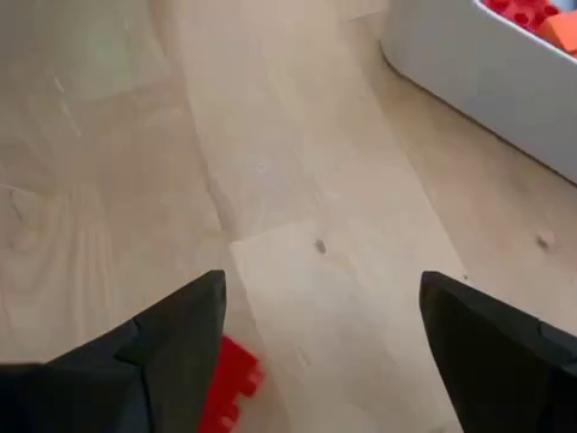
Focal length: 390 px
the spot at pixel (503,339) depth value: 70 mm
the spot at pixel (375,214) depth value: 179 mm
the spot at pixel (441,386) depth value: 155 mm
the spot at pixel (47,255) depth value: 171 mm
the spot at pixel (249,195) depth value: 182 mm
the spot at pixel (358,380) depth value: 156 mm
